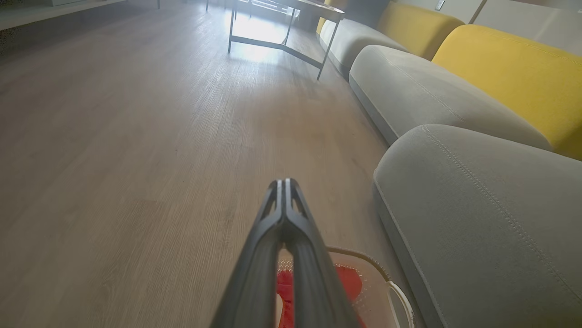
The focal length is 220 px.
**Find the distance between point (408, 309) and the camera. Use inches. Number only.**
15.1

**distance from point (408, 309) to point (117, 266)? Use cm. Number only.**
58.7

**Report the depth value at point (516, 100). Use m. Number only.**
1.198

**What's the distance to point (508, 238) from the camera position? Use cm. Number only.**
36.8

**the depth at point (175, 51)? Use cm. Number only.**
147.1

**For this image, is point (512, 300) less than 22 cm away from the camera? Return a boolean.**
false

